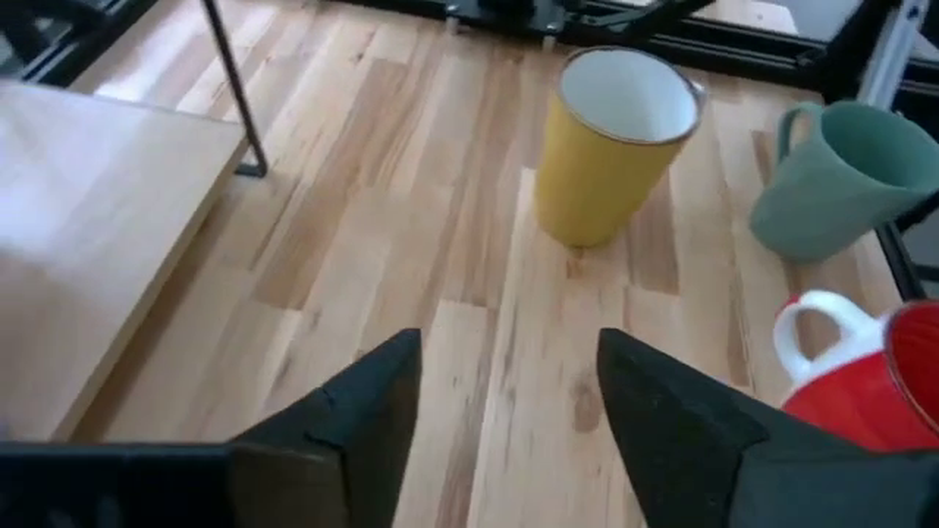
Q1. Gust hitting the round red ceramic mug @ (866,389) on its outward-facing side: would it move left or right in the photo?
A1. left

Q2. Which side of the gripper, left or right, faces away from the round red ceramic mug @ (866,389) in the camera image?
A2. left

